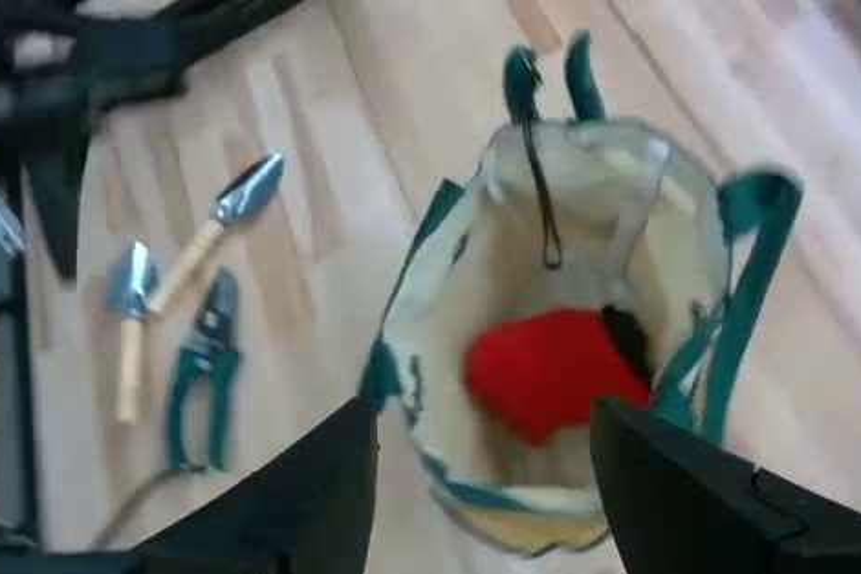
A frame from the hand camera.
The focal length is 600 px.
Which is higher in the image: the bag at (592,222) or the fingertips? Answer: The bag at (592,222).
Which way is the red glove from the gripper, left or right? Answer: Right.
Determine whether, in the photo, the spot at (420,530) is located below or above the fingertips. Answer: Below.
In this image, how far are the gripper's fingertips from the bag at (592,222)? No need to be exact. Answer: About 27 cm.
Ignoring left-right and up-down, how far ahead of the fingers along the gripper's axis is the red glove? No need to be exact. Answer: About 21 cm.
